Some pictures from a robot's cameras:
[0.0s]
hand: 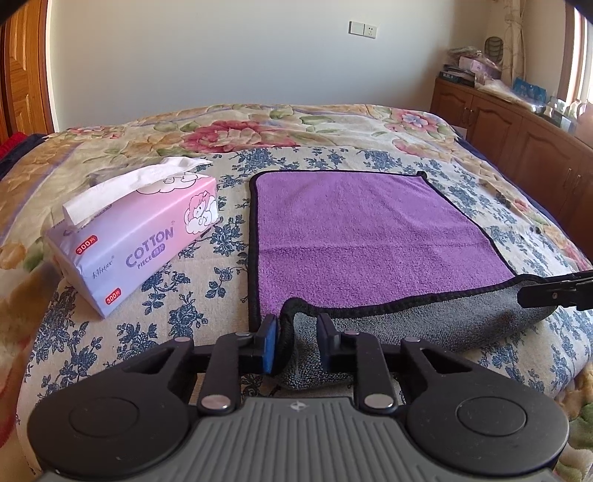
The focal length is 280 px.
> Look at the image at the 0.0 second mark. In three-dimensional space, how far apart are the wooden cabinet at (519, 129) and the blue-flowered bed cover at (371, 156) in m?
1.15 metres
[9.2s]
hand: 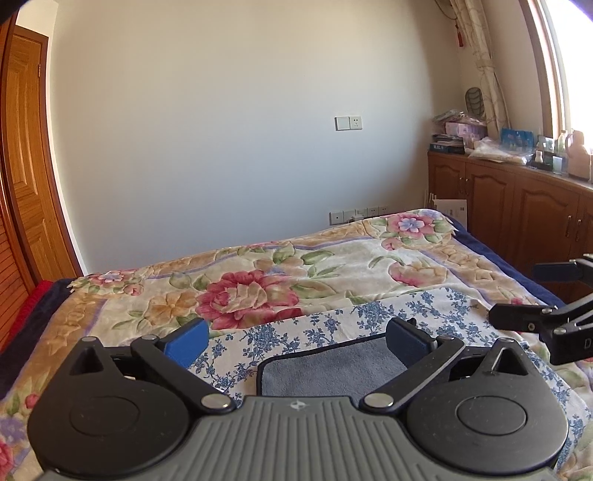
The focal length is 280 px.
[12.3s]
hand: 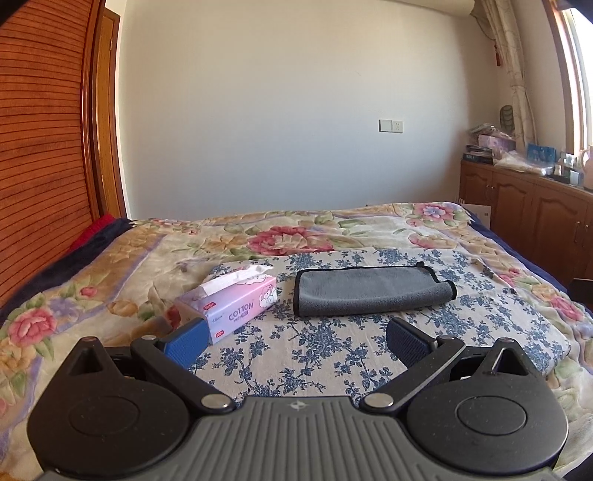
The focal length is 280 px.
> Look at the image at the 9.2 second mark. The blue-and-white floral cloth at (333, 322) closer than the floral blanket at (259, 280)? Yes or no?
Yes
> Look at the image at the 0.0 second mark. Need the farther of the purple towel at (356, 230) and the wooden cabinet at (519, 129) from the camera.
The wooden cabinet
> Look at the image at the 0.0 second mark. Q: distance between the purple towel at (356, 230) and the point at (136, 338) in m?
0.23 metres
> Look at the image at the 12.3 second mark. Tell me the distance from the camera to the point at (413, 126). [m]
1.66 metres
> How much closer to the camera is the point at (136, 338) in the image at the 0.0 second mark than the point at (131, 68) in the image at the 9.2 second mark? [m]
0.96 metres
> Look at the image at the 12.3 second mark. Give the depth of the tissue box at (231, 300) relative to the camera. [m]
0.41 metres
